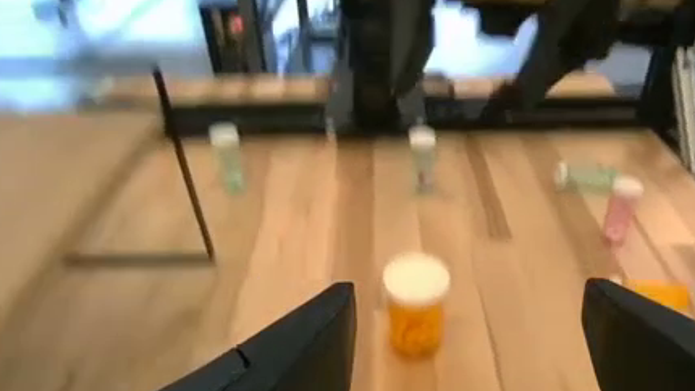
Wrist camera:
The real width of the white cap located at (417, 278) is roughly 4.5 cm.
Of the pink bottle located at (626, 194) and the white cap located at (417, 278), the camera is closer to the white cap.
